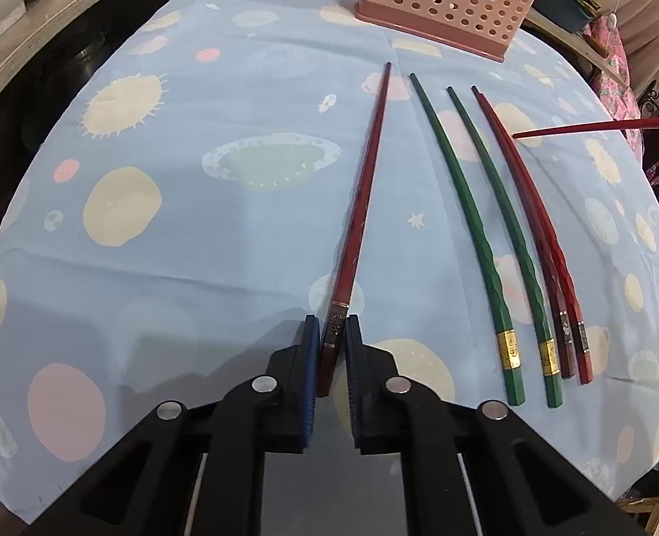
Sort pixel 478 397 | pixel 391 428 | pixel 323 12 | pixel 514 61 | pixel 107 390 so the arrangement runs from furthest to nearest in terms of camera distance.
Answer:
pixel 514 61
pixel 323 12
pixel 478 397
pixel 107 390
pixel 391 428

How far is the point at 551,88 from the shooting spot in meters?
0.273

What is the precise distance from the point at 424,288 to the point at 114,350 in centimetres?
14.5

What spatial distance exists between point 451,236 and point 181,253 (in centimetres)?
13.6

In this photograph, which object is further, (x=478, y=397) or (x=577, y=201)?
(x=577, y=201)

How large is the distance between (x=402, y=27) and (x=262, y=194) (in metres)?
0.258

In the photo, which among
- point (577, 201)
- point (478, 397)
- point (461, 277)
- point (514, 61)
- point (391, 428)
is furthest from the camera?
point (514, 61)

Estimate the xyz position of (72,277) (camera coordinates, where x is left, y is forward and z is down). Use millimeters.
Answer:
(126, 116, 8)

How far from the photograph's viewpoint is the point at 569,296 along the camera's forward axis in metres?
0.155

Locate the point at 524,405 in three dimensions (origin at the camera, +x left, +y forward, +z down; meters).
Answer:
(-0.100, 0.128, 0.073)

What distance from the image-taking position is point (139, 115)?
0.515ft

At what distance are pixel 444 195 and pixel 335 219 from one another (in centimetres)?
6.8

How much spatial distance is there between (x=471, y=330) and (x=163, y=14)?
0.396 m

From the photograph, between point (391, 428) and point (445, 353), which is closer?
point (391, 428)

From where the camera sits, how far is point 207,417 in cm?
7.1

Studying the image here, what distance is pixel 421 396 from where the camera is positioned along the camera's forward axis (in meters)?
0.073

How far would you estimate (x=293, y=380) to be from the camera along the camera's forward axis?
85mm

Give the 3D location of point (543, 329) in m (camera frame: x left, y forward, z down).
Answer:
(-0.118, 0.142, 0.036)

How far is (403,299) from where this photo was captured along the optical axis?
141 millimetres

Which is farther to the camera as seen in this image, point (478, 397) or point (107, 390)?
point (478, 397)

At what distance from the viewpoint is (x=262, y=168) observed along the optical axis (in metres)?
0.155

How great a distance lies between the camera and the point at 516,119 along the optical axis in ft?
0.714

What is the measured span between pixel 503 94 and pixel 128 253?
12.73 inches
